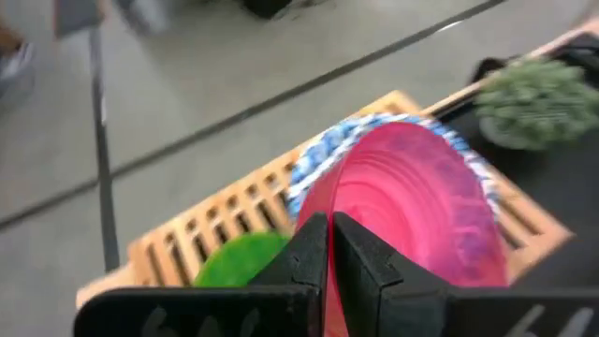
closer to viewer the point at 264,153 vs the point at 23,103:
the point at 264,153
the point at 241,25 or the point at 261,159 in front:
the point at 261,159
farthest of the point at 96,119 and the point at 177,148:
the point at 96,119
